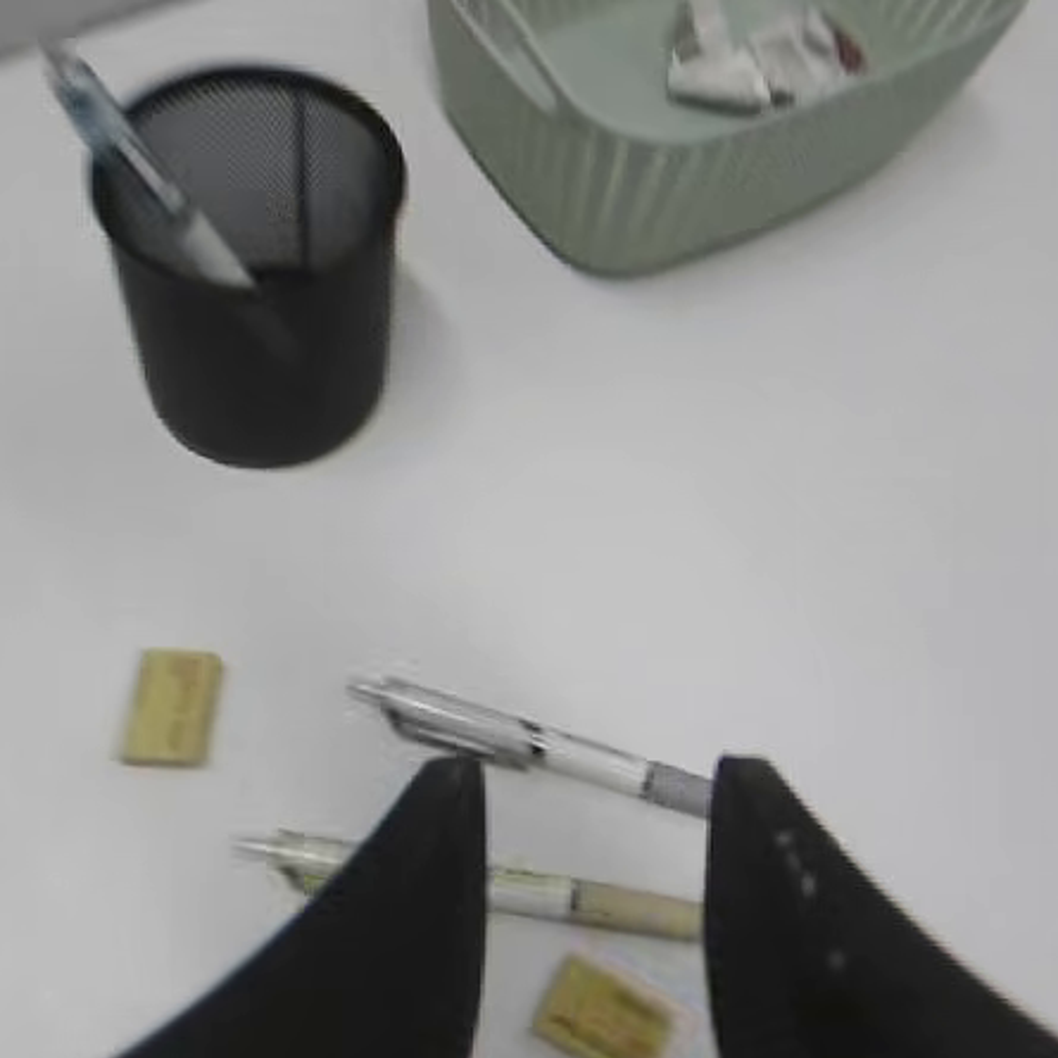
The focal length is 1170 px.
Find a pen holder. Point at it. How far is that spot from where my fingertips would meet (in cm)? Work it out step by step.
Where the fingertips would meet: pixel (597, 873), depth: about 12.0 cm
Pen holder: pixel (265, 286), depth: about 29.5 cm
Ahead = object depth - fingertip depth = 29.5 - 12.0 = 17.5 cm
Right of the fingertips: about -8.0 cm
Down from the fingertips: about -9.6 cm
Straight-line distance = sqrt(ahead^2 + right^2 + down^2) = sqrt(17.5^2 + (-8.0)^2 + (-9.6)^2) = 21.5 cm
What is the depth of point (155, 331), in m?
0.322
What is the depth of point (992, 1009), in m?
0.075
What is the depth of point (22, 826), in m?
0.320
